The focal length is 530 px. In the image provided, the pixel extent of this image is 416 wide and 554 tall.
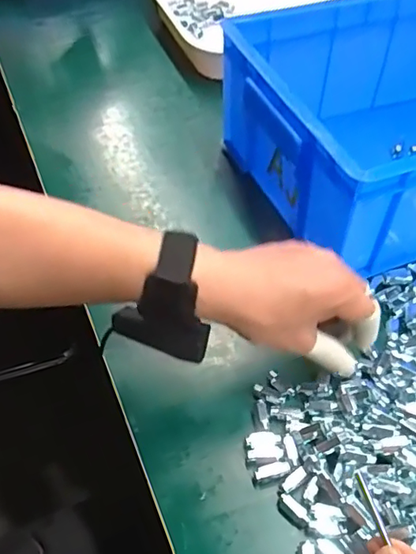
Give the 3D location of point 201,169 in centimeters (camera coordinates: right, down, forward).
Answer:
(-0.6, -10.9, 62.5)

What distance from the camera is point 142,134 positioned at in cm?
69.5

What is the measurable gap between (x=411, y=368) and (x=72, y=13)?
0.720m

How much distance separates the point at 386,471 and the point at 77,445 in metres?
1.001

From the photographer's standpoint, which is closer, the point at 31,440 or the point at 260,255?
the point at 260,255

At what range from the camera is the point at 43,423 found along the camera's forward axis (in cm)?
123.9

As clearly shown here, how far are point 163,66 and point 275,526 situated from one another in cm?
64.3

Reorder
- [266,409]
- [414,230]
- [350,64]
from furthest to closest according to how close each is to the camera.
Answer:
[350,64] > [414,230] > [266,409]

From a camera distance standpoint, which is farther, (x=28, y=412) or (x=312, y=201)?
(x=28, y=412)

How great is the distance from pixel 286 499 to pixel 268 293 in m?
0.148

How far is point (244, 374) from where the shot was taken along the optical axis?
0.448 m

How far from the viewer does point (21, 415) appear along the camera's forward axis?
4.111ft

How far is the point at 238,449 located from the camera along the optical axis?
15.63 inches

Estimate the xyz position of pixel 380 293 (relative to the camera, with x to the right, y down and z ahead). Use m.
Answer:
(0.162, 0.019, 0.496)

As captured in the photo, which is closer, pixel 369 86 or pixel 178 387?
pixel 178 387

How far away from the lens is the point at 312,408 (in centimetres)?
40.5

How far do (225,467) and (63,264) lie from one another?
186 millimetres

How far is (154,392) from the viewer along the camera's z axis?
434 millimetres

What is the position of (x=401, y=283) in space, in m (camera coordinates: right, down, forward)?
(0.184, 0.010, 0.506)

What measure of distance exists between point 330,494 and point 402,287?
0.748 ft

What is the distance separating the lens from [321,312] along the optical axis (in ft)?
1.219

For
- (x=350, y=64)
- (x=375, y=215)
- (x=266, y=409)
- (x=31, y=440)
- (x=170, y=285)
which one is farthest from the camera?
(x=31, y=440)

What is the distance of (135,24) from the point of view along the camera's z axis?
85.4 cm
